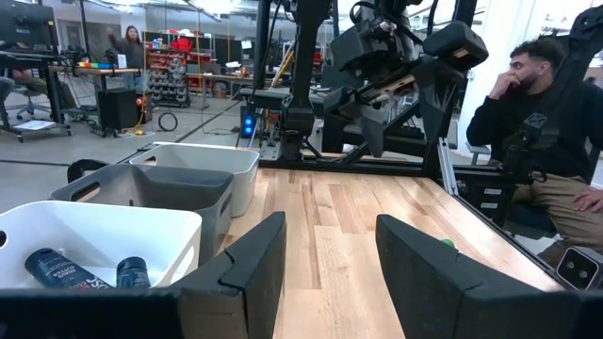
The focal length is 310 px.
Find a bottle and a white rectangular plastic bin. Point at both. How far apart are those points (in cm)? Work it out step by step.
Bottle: pixel (133, 274), depth ≈ 29.6 cm
White rectangular plastic bin: pixel (97, 234), depth ≈ 35.1 cm
Difference in the image plane ≈ 7.8 cm
Depth difference = 35.1 − 29.6 = 5.5 cm
Distance = √(difference in the image plane² + depth difference²) = √(7.8² + 5.5²) = 9.5 cm
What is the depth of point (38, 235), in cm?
32.9
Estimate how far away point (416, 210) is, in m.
0.57
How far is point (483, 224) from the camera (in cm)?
54.3
